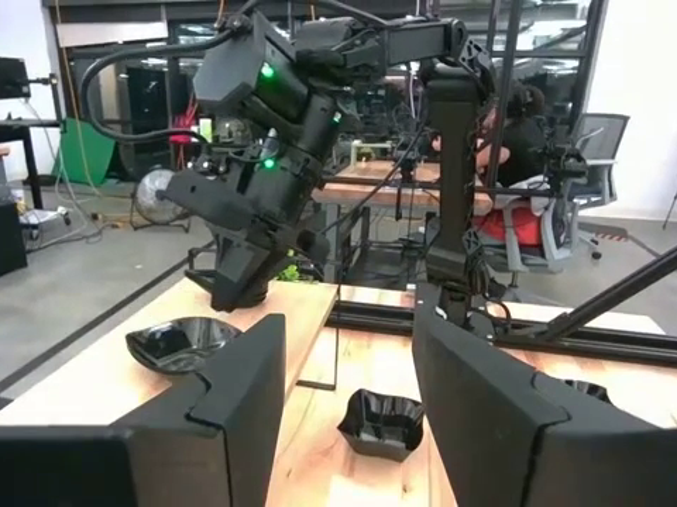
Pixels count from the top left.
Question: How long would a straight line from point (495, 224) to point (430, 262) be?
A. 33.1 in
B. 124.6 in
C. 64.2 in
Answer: C. 64.2 in

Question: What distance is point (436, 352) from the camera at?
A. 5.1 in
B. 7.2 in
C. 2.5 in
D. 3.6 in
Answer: D. 3.6 in

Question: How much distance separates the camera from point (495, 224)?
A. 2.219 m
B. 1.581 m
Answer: A. 2.219 m

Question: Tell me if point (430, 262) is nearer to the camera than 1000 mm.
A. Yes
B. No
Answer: A. Yes

